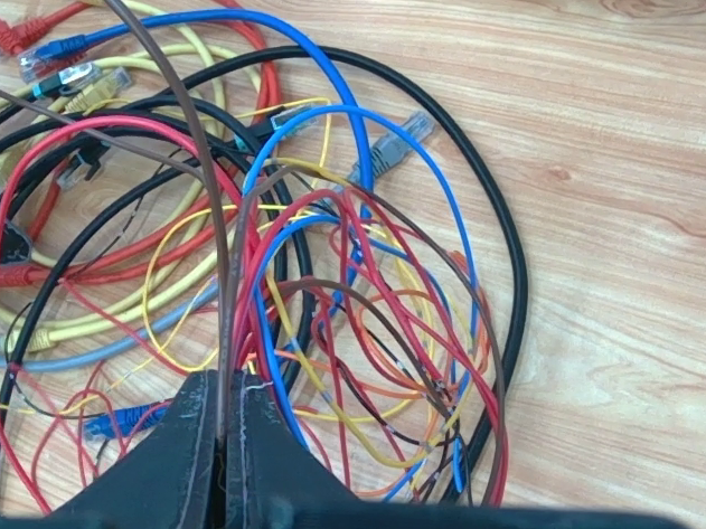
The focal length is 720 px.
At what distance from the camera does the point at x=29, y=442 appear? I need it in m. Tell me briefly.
From the lens, the point at x=29, y=442 is about 0.354 m away.
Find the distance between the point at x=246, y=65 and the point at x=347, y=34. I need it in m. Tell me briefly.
The real-world distance between the point at x=246, y=65 and the point at x=347, y=34 is approximately 0.059 m.
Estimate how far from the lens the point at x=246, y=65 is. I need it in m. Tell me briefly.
Measured from the camera, the point at x=246, y=65 is 0.407 m away.
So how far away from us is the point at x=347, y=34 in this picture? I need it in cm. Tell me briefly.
From the viewpoint of this photo, the point at x=347, y=34 is 41.7 cm away.
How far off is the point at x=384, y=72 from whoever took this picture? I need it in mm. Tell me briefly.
From the viewpoint of this photo, the point at x=384, y=72 is 389 mm away.
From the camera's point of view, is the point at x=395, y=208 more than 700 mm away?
no
